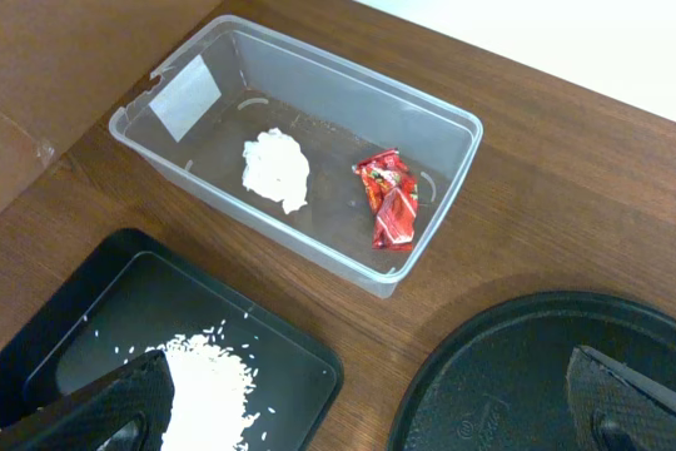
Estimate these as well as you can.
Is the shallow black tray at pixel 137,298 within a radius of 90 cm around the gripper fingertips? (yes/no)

Yes.

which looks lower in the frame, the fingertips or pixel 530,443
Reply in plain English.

Pixel 530,443 is lower in the frame.

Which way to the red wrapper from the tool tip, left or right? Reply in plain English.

Aligning the TCP with the red wrapper requires a shift to the right.

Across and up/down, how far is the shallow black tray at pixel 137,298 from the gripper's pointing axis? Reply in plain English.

To line the gripper up with the shallow black tray at pixel 137,298 in its own frame, it should move 23.4 cm left and 16.8 cm down.

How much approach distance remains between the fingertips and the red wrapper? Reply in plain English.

The forward offset of the red wrapper from the gripper's fingertips along the gripper's axis is 33.2 cm.

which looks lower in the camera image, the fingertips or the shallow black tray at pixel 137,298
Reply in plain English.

In the camera image, the fingertips appear lower than the shallow black tray at pixel 137,298.

